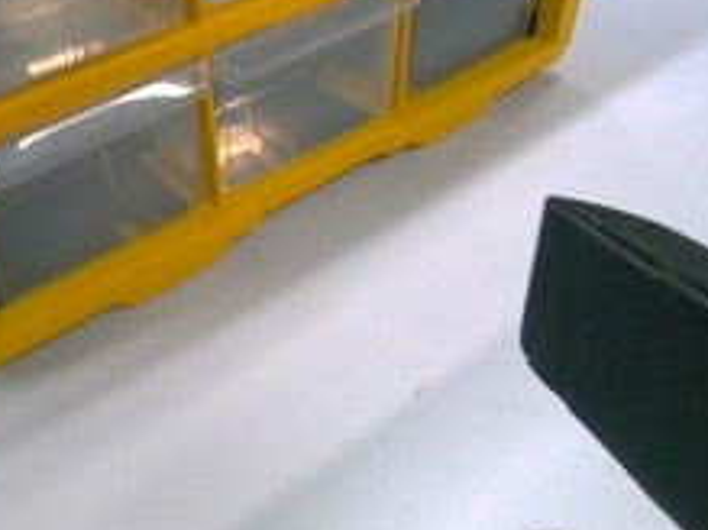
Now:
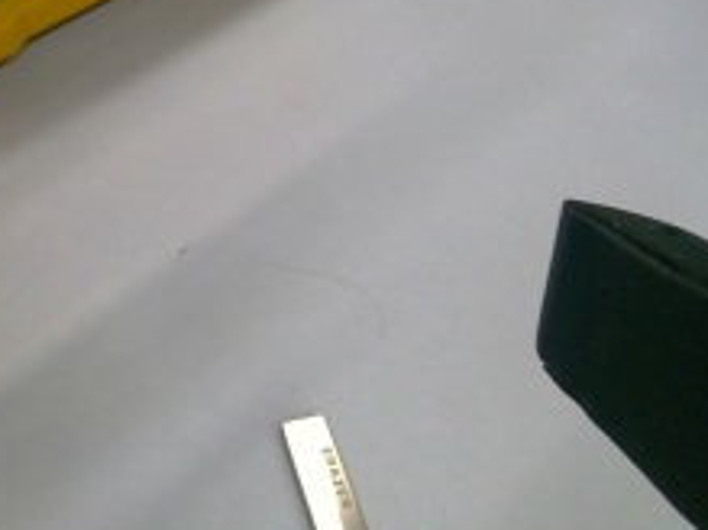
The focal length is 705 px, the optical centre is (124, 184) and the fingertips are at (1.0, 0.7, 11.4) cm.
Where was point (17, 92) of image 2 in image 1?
[258, 257]
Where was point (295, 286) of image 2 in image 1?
[524, 424]
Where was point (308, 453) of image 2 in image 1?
out of view
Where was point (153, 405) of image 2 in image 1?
[413, 517]
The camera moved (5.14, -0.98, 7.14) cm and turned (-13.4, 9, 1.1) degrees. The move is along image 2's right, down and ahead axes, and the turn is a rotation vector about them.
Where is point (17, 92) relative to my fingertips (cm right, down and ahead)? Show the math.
Same point in image 1: (258, 257)
Lens distortion: small
With the camera's turn undone = (258, 257) rotated by (13.4, -9, -1.1) degrees = (145, 90)
Disparity in x = 145 - 17 = 128 px
Pixels from centre = 145 - 124 = 21 px
Depth = (focal length * move right - pixels from centre * move ahead) / disparity = (705 * 5.14 - 21 * 7.14) / 128 = (3623.7 - 149.94) / 128 = 3473.76 / 128 = 27.1 cm
Right of the camera = (x - centre x) * depth / focal length = (17 - 124) * 27.1 / 705 = -4.1 cm
Down from the camera = (y - centre y) * depth / focal length = (92 - 184) * 27.1 / 705 = -3.5 cm
From the fingertips = (right, down, depth) - fingertips = (-4.1, -3.5, 27.1) - (1.0, 0.7, 11.4) = (-5.1, -4.2, 15.7) cm
Between the fingers? no
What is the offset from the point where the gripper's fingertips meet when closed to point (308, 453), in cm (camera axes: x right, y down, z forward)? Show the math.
Same point in image 1: out of view, so can't triangulate
Estimated depth ≈ 18.2 cm
Right of the camera = (x - centre x) * depth / focal length = (308 - 124) * 18.2 / 705 = 4.8 cm
Down from the camera = (y - centre y) * depth / focal length = (453 - 184) * 18.2 / 705 = 6.9 cm
From the fingertips = (right, down, depth) - fingertips = (4.8, 6.9, 18.2) - (1.0, 0.7, 11.4) = (3.8, 6.2, 6.8) cm
Between the fingers? no
